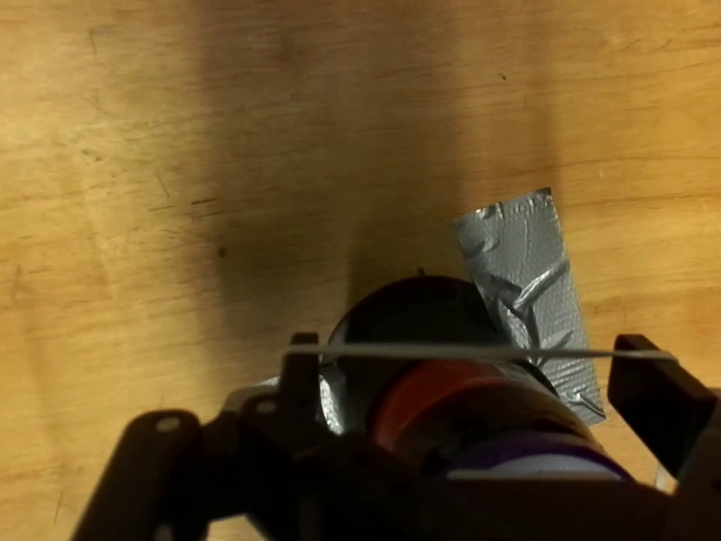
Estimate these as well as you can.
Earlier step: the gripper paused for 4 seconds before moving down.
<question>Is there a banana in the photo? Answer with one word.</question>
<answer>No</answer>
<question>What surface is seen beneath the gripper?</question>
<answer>It is a light brown wooden surface.</answer>
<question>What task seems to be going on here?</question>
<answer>The gripper seems to be reaching around or handling a dark round object with red and purple parts.</answer>
<question>How far does the camera sit from pixel 152,304? (in meters) Return JSON.</question>
<answer>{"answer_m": 0.254}</answer>
<question>Camera-to-spot at 473,420 range? (in meters) Return JSON.</question>
<answer>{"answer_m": 0.158}</answer>
<question>Checking: how far is pixel 168,244 from my camera right now? (in meters) Return JSON.</question>
<answer>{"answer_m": 0.250}</answer>
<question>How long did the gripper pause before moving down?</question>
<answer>4 seconds</answer>
